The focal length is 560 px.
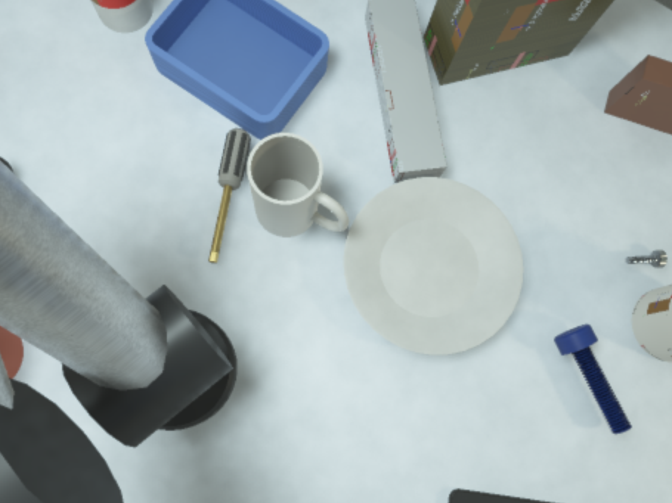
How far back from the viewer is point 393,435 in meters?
0.551

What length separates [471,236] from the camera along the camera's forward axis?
601mm

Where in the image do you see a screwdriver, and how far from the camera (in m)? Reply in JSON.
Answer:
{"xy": [229, 180], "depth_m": 0.576}

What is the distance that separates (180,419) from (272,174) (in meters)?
0.256

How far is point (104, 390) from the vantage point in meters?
0.390

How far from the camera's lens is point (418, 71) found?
0.612 meters

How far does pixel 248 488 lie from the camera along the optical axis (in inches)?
20.79

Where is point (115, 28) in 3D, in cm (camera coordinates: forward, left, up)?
(62.6, 23.9, 24.1)

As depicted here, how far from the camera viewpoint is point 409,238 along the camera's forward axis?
59.7 centimetres

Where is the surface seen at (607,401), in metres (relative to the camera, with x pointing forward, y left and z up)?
(0.548, -0.265, -0.147)

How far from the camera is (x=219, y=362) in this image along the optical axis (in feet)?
1.374

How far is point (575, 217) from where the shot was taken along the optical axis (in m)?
0.621

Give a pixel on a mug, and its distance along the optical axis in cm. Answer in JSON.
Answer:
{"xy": [290, 179], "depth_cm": 60.2}
